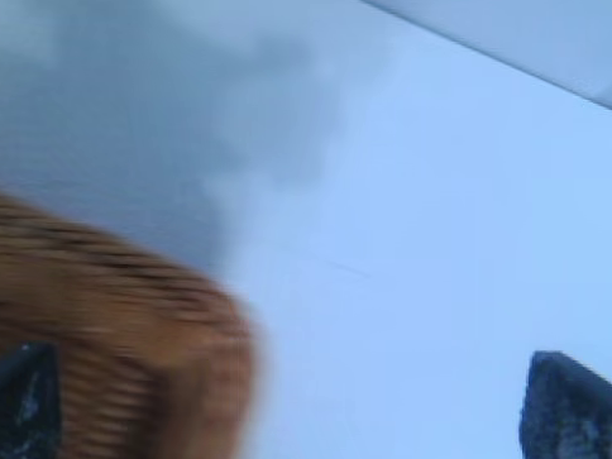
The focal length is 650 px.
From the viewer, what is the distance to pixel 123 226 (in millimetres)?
278

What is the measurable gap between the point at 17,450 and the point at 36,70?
231 mm

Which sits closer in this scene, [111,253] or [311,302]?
[111,253]

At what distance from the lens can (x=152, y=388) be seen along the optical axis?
26.3cm

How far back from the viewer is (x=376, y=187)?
282 millimetres

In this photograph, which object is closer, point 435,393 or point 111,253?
point 111,253

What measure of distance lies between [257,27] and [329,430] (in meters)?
0.18

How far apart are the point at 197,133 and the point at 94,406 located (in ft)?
0.40

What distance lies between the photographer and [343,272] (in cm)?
27.0

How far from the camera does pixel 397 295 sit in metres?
0.27

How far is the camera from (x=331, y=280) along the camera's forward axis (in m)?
0.27

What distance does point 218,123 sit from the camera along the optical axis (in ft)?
0.94

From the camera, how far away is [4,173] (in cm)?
28.2

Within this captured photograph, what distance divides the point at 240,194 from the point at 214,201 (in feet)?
0.04

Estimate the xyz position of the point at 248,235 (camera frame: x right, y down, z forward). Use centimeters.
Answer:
(-2.5, 0.3, 27.6)

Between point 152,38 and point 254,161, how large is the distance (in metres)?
0.08

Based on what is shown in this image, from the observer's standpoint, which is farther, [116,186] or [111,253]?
[116,186]

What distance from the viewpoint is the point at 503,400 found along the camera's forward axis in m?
0.27

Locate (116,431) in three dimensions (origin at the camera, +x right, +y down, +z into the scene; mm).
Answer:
(-76, 81, 261)

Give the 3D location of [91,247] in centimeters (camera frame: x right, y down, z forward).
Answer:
(-6.5, 0.5, 19.5)

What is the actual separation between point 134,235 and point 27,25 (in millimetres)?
113
